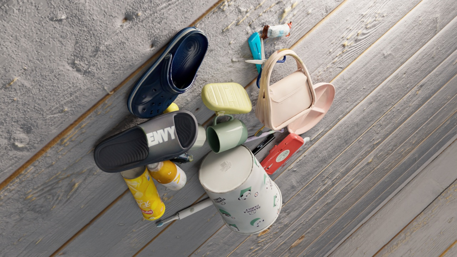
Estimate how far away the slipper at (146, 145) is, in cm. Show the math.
Opposite edges: (95, 163), (198, 124)
Real span across the line of sight ≈ 26.0 cm
Span in pixels = √((198 − 95)² + (163 − 124)²) = 110 px
Focal length ≈ 330 px
Depth = focal length × real span ÷ span in pixels = 330 × 26.0 ÷ 110 = 78.0 cm
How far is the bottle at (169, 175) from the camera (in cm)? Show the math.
Opposite edges: (151, 164), (181, 188)
Real span across the line of sight ≈ 11.0 cm
Span in pixels = √((181 − 151)² + (188 − 164)²) = 38 px
Depth = focal length × real span ÷ span in pixels = 330 × 11.0 ÷ 38 = 95.5 cm
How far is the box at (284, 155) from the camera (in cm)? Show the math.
Opposite edges: (268, 174), (308, 137)
Real span across the line of sight ≈ 21.1 cm
Span in pixels = √((308 − 268)² + (174 − 137)²) = 54 px
Depth = focal length × real span ÷ span in pixels = 330 × 21.1 ÷ 54 = 128.9 cm
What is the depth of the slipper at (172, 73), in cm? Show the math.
Opposite edges: (204, 33), (135, 116)
Real span across the line of sight ≈ 25.0 cm
Span in pixels = √((204 − 135)² + (116 − 33)²) = 108 px
Depth = focal length × real span ÷ span in pixels = 330 × 25.0 ÷ 108 = 76.4 cm
